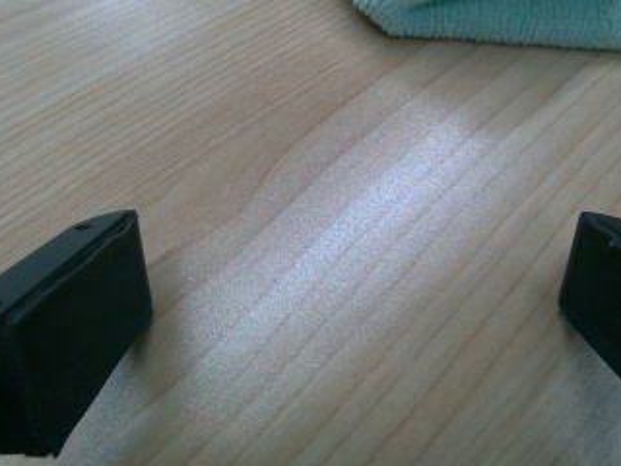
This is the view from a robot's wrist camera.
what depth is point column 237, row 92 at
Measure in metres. I'd estimate 0.120 metres.
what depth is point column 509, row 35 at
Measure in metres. I'd estimate 0.122 metres.
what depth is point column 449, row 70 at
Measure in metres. I'd estimate 0.122 metres.
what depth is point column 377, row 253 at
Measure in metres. I'd estimate 0.101 metres.
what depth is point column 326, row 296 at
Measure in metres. I'd estimate 0.097 metres.
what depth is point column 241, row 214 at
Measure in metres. I'd estimate 0.106 metres.
